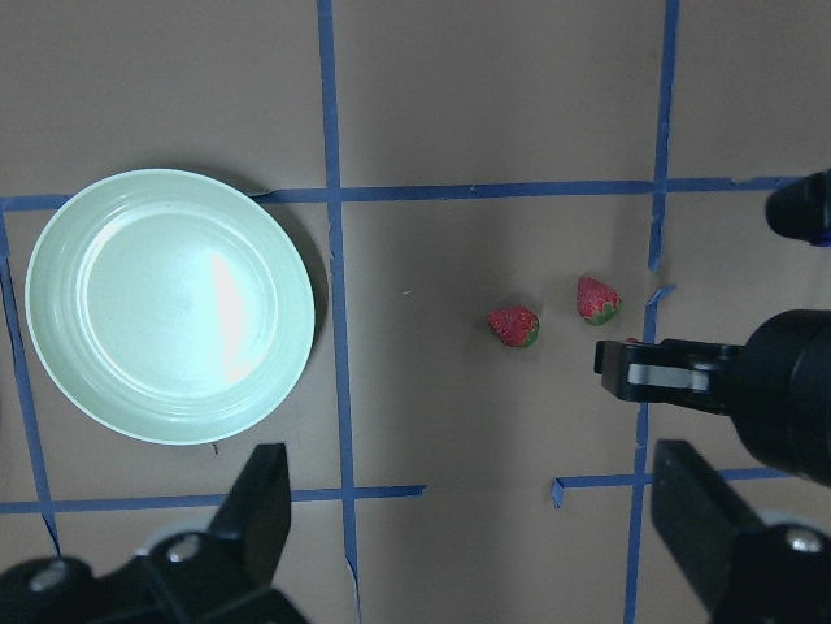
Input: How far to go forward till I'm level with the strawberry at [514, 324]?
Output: 278 mm ahead.
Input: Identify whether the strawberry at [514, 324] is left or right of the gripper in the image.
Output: I'm going with right.
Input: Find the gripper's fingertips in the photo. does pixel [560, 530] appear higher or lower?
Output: Pixel [560, 530] is lower in the photo.
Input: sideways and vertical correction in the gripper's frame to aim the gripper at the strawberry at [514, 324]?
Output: It's 46 mm to the right and 29 mm down.
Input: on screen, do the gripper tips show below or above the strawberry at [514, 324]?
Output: In the camera image, the gripper tips are below the strawberry at [514, 324].
